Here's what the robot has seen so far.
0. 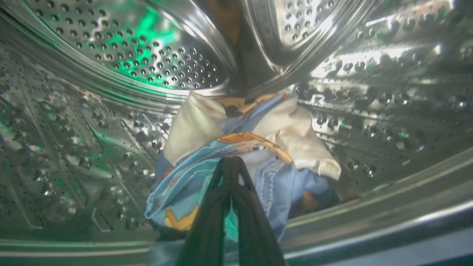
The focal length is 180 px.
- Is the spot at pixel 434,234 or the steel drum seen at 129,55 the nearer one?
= spot at pixel 434,234
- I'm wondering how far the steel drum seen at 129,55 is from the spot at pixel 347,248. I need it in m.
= 0.358
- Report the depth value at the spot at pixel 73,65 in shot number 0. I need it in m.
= 0.264
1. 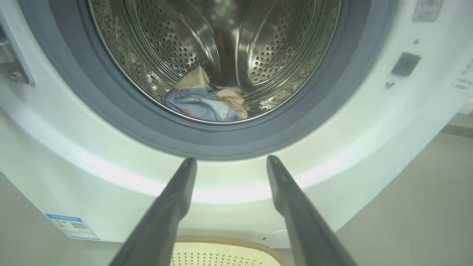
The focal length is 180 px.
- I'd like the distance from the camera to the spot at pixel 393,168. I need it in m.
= 0.257
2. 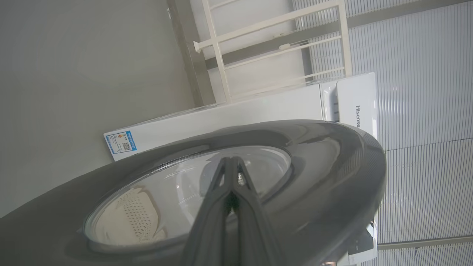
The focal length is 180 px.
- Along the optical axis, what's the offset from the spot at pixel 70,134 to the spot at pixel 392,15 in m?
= 0.545
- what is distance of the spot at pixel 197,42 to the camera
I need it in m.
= 1.254
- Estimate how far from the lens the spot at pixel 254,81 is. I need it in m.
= 1.315
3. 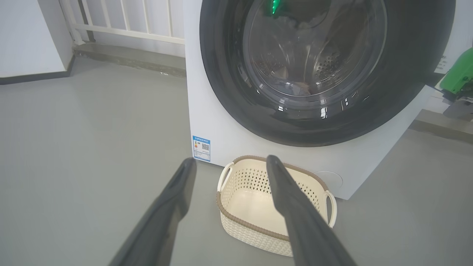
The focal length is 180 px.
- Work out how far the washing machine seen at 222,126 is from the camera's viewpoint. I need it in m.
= 0.583
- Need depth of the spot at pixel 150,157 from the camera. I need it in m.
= 0.731
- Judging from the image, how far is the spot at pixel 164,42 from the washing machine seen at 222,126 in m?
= 1.293
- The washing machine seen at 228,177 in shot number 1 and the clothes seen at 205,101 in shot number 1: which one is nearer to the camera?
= washing machine
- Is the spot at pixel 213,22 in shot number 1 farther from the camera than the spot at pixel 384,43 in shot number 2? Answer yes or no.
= No.
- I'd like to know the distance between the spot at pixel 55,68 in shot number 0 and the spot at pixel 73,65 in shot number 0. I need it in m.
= 0.025
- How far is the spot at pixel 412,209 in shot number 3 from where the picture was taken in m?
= 0.656
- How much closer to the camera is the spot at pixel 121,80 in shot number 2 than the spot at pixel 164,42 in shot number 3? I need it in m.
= 0.674
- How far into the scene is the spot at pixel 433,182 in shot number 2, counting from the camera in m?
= 1.318
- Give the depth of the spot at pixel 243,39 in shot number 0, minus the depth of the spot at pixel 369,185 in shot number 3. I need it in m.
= -0.446
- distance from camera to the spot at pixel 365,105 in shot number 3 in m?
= 0.399
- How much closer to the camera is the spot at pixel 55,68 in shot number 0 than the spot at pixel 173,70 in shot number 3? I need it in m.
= 1.142
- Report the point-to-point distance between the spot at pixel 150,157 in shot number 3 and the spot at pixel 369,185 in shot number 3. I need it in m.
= 0.906
